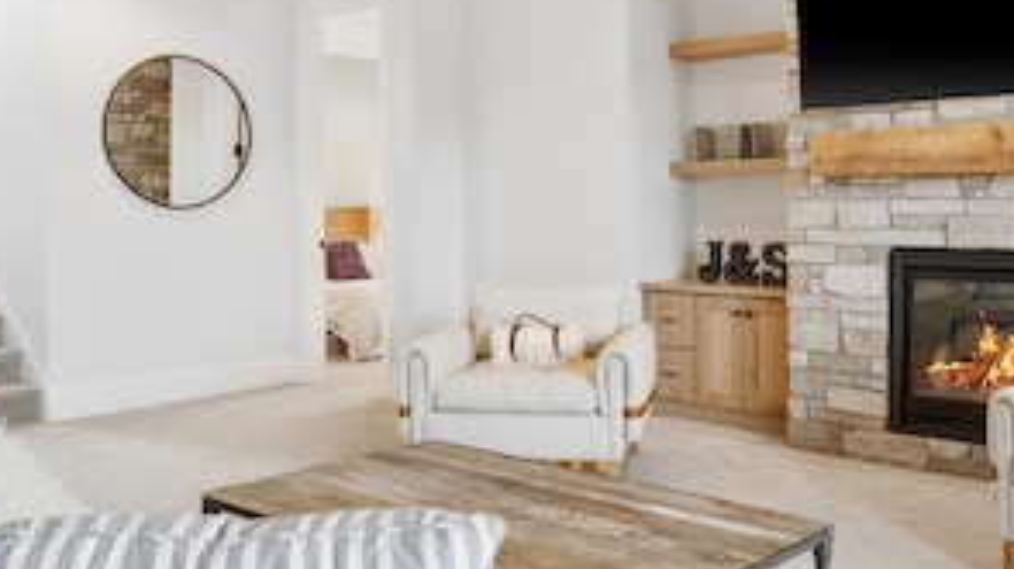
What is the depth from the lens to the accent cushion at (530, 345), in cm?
437.1
